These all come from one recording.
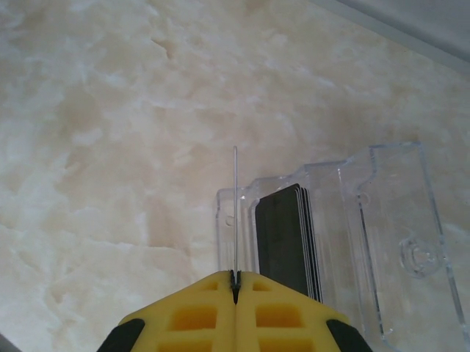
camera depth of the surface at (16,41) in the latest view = 10.4 inches
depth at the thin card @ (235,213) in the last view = 8.6 inches
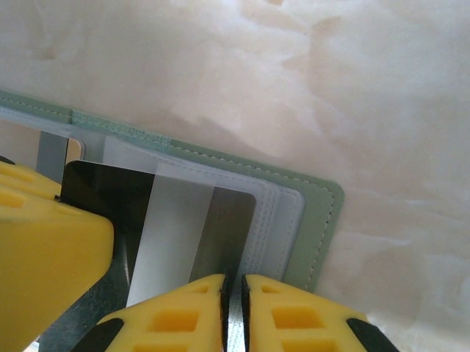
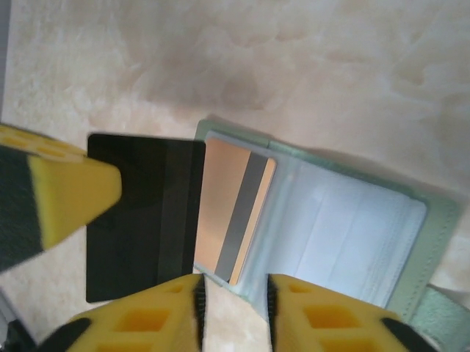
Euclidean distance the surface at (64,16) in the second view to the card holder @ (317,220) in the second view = 4.5 inches
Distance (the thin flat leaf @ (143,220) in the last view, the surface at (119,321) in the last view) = 3.0 inches
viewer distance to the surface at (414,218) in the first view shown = 8.5 inches
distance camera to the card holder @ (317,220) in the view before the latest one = 3.5 inches
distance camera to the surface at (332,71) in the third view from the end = 9.8 inches
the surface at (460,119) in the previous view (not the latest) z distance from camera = 3.0 inches
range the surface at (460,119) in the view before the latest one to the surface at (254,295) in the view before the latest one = 2.8 inches
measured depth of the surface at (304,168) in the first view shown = 9.0 inches
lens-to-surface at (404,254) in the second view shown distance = 3.4 inches
